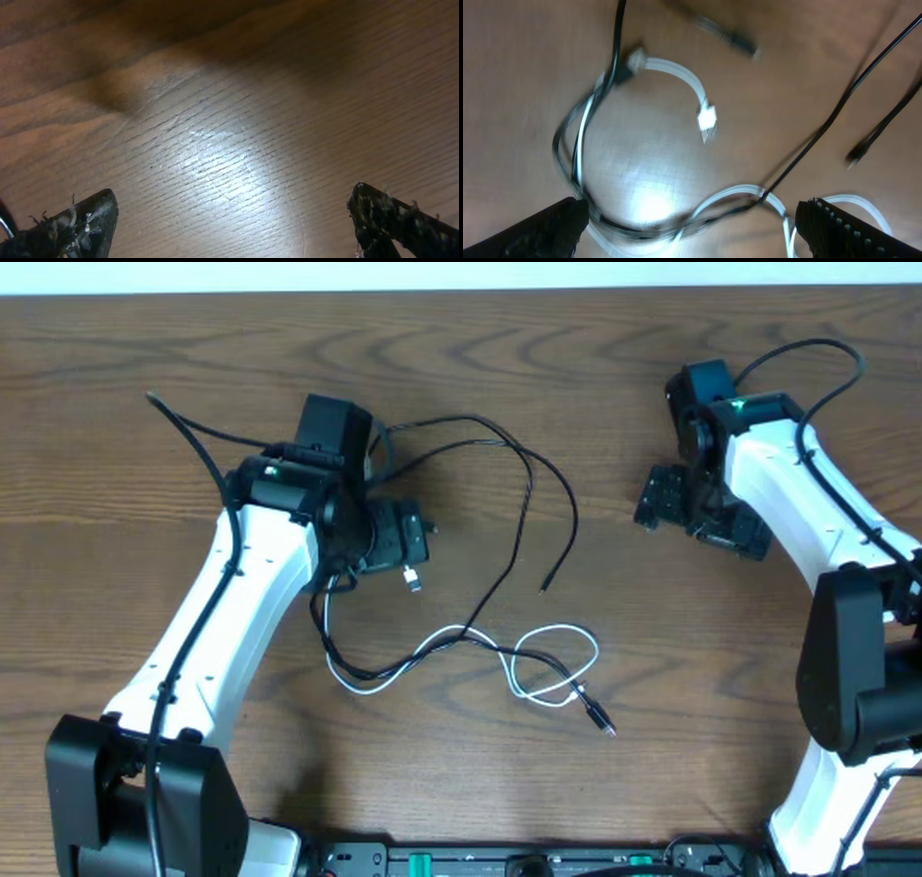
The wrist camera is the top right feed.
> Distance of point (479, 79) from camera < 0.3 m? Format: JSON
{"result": true}
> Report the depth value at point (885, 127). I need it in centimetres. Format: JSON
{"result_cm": 24.2}
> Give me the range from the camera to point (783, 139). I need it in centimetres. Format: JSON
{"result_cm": 22.6}
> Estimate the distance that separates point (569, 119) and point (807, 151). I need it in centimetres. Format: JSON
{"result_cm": 22.2}
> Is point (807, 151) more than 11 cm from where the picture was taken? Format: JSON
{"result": true}
